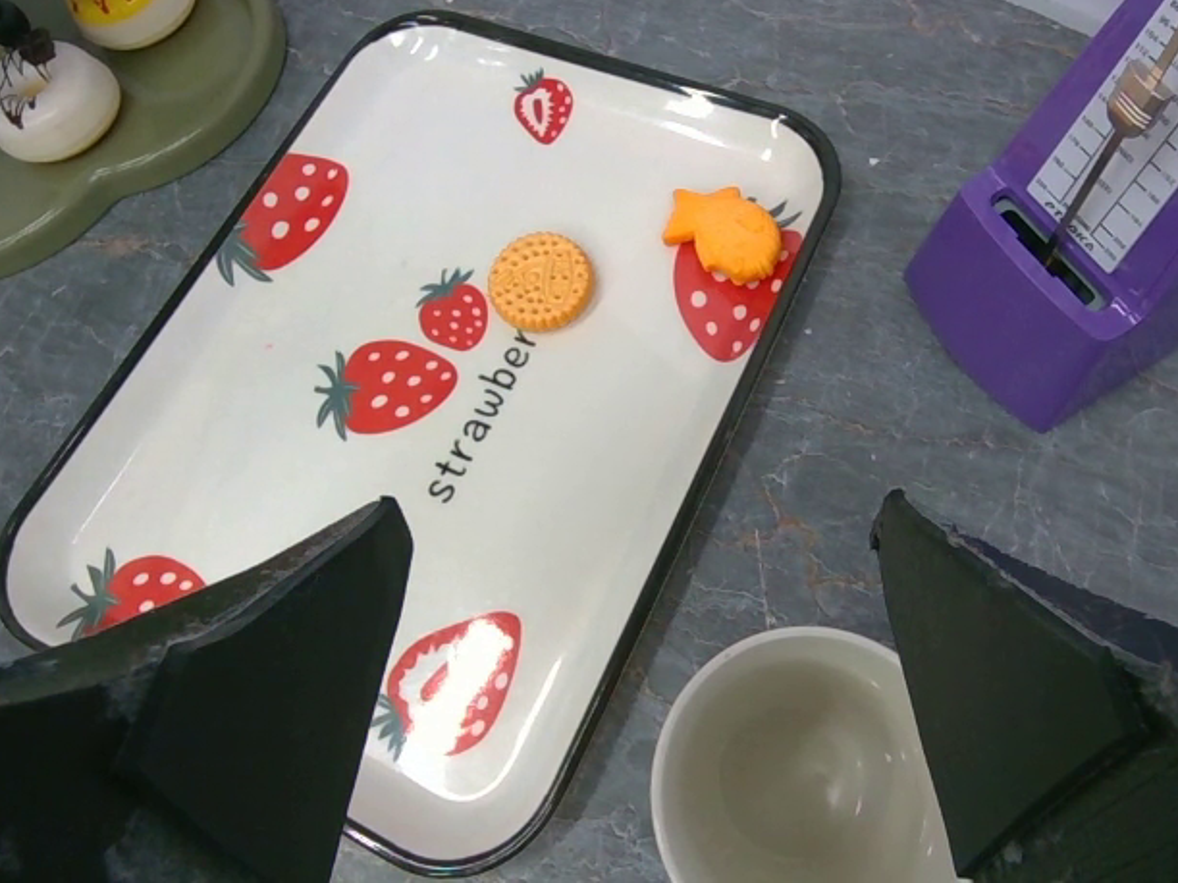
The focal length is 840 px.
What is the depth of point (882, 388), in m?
0.35
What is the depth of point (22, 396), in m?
0.39
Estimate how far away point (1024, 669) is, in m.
0.09
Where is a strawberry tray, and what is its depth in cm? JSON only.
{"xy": [326, 382], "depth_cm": 37.6}
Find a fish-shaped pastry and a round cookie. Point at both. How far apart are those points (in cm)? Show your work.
Fish-shaped pastry: pixel (729, 228), depth ≈ 36.5 cm
Round cookie: pixel (542, 276), depth ≈ 37.5 cm
Gap in the image plane ≈ 8.5 cm
Depth gap = 37.5 - 36.5 = 1.0 cm
Straight-line distance = sqrt(gap in the image plane^2 + depth gap^2) = sqrt(8.5^2 + 1.0^2) = 8.6 cm
